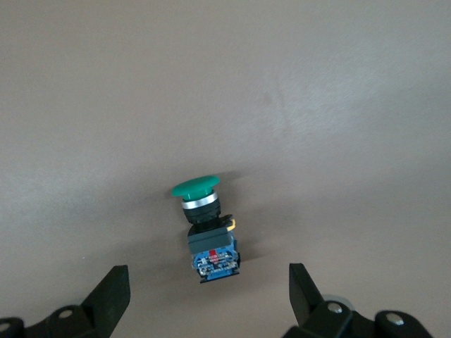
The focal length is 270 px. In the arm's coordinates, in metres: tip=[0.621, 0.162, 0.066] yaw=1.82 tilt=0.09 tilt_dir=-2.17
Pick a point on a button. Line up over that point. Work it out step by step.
Button: pixel (209, 236)
Going straight down, the gripper lands at: (215, 246)
Offset right in the image ≈ -0.004 m
Offset up in the image ≈ 0.008 m
Image right, in the arm's axes = (cos(yaw), sin(yaw)) = (cos(1.82), sin(1.82)) = (-0.247, 0.969)
Image up, in the arm's axes = (-sin(yaw), cos(yaw)) = (-0.969, -0.247)
Move = offset right × image right + offset up × image up = -0.004 × (-0.247, 0.969) + 0.008 × (-0.969, -0.247) = (-0.007, -0.006) m
Goal = tip + move = (0.621, 0.162) + (-0.007, -0.006) = (0.614, 0.156) m
Distance to move = √((-0.007)² + (-0.006)²) = 0.009 m
Lined up before the move (within 0.02 m)? 0.009 < 0.02, so yes
